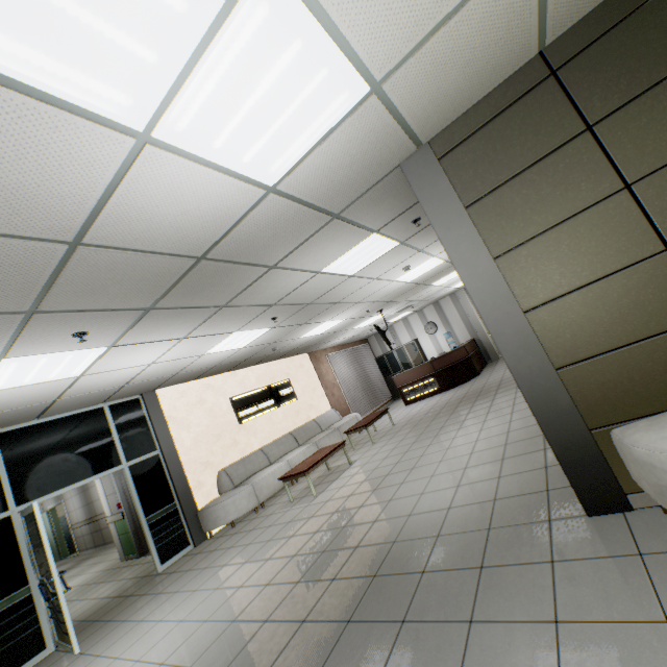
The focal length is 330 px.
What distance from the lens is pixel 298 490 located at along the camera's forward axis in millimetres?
7363

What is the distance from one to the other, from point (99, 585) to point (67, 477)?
3245 mm

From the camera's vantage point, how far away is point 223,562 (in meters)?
5.11

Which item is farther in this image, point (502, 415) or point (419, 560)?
point (502, 415)

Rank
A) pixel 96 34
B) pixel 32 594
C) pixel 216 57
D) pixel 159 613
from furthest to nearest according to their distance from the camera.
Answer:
pixel 32 594
pixel 159 613
pixel 216 57
pixel 96 34

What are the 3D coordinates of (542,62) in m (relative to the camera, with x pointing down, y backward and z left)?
(-2.01, -2.47, -1.55)

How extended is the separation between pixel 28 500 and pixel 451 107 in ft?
24.9

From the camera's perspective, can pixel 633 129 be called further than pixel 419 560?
No

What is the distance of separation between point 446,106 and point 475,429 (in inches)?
200

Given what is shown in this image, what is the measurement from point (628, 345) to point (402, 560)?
8.49 feet

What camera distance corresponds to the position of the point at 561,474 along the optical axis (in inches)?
130

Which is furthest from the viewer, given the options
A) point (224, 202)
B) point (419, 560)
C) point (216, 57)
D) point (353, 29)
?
point (419, 560)

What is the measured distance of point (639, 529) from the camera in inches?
87.7

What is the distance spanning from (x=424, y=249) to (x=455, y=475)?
380 centimetres

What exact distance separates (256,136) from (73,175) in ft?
3.38

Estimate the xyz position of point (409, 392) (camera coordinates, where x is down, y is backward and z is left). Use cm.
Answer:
(216, -1226, -278)

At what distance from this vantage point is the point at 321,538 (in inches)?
172

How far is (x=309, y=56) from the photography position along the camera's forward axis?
1.73m

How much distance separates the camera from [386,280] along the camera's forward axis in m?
7.06

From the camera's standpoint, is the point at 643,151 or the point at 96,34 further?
the point at 643,151

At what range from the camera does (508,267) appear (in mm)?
2709

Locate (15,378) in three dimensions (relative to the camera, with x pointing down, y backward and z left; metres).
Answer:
(0.52, -3.81, 3.63)

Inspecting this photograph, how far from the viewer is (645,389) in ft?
7.69
